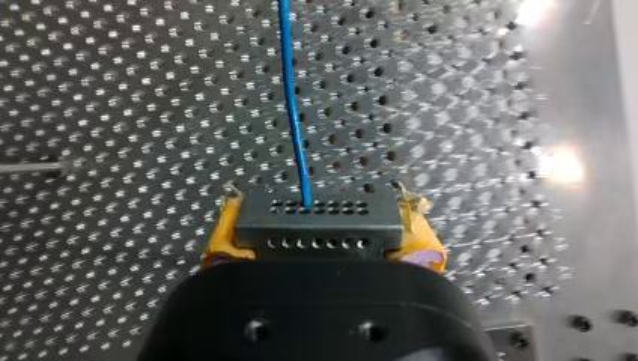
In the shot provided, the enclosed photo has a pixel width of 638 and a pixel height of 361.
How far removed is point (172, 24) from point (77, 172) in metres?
0.14

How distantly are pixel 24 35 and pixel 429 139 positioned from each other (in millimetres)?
325

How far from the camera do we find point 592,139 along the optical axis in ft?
0.97

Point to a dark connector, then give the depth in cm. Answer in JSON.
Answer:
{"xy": [316, 233], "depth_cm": 11.5}

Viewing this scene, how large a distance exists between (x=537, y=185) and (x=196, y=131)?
24.6cm

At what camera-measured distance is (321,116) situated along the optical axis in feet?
1.07

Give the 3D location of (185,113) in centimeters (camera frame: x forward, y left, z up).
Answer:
(34.2, 10.0, 5.5)

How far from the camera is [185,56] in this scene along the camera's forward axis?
0.34 meters

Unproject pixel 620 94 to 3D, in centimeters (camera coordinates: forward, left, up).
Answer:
(29.2, -19.6, 5.9)

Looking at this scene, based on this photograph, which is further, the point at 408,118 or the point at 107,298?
the point at 107,298

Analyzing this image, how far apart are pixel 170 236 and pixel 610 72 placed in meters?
0.33

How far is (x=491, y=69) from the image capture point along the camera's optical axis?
303mm

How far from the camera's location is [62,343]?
0.38 metres

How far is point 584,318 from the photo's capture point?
0.31m

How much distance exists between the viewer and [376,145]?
1.056 feet

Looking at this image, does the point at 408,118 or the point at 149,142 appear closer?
the point at 408,118

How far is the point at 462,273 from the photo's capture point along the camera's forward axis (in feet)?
1.04

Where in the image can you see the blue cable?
(295, 113)

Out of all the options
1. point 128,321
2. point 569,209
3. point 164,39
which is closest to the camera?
point 569,209
